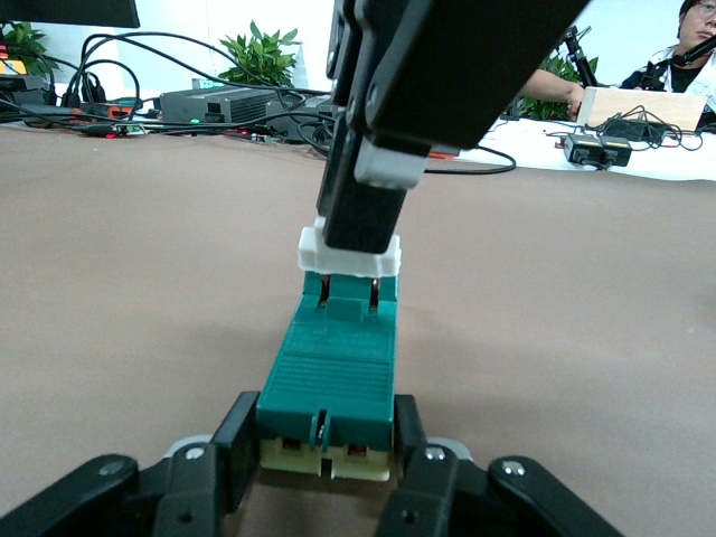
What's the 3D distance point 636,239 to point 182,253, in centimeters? 36.7 centimeters
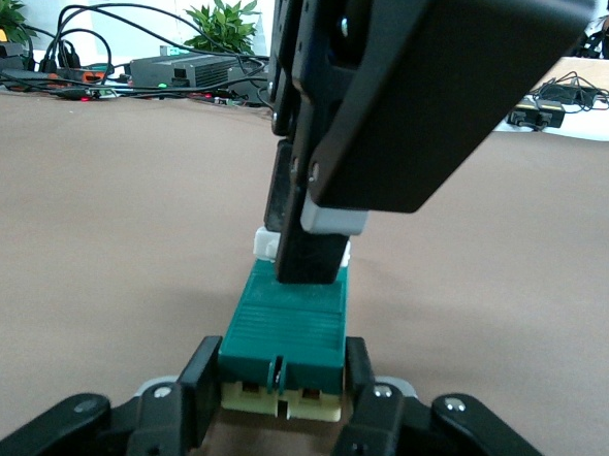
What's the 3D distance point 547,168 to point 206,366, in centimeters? 43.9 centimeters
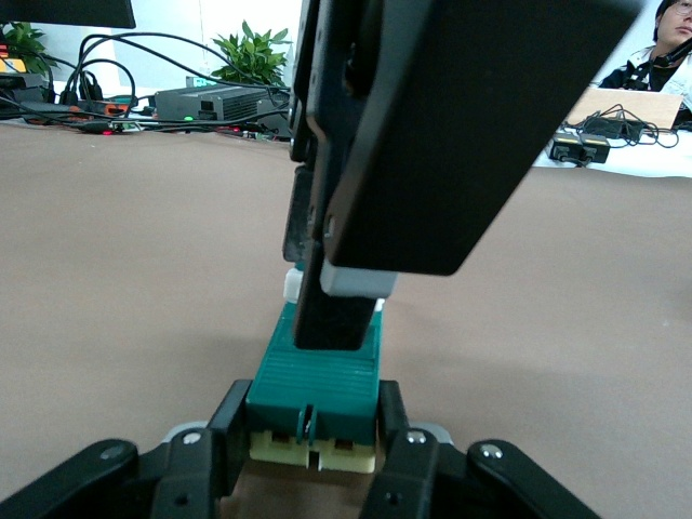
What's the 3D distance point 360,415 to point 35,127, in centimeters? 74.4 centimeters
